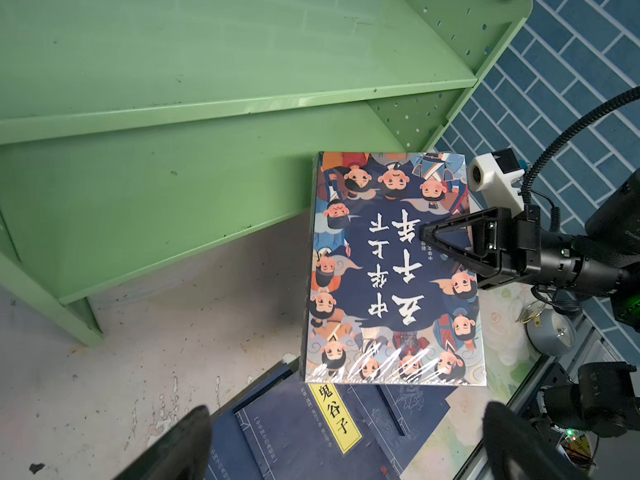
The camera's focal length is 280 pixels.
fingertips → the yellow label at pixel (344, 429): 30 cm
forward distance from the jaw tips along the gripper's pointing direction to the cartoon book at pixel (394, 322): 15 cm
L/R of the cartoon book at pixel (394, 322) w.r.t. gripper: right
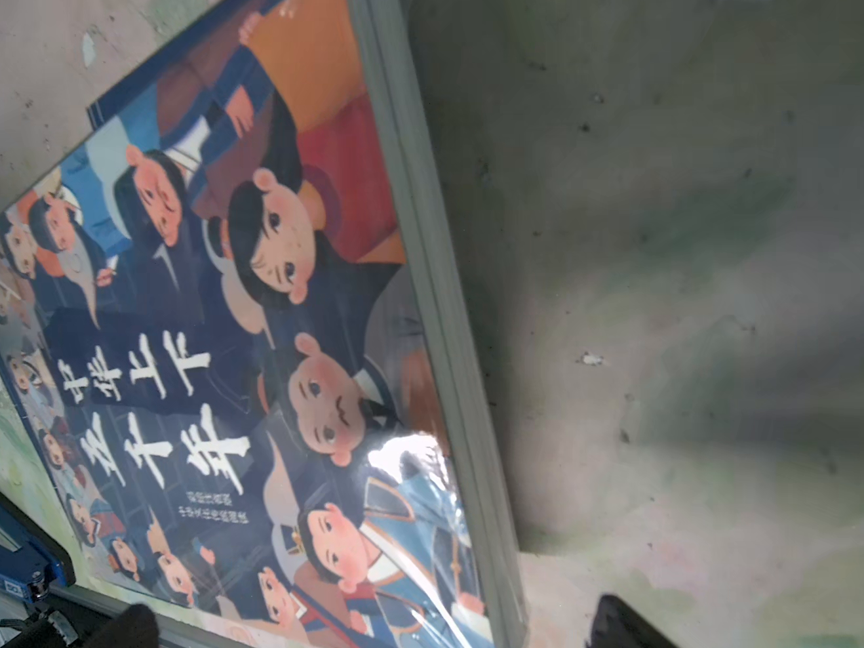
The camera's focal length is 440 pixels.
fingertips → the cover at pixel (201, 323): 9 cm
